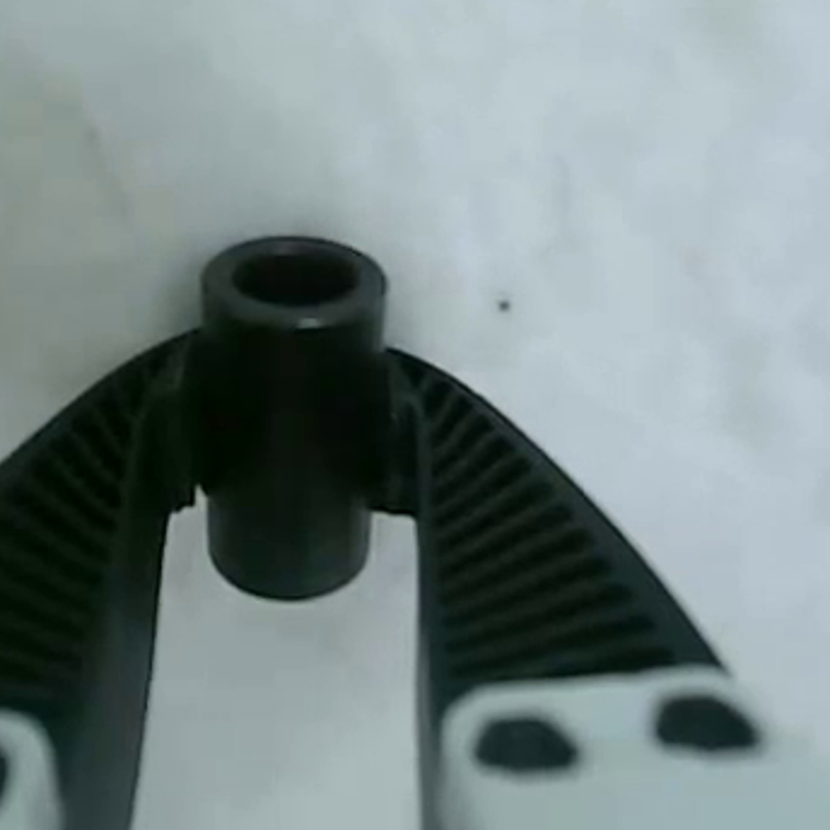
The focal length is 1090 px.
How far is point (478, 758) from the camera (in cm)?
7.5
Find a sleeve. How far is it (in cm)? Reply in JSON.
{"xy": [293, 428], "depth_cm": 11.4}
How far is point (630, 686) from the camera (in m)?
0.081
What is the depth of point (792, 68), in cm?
10.8
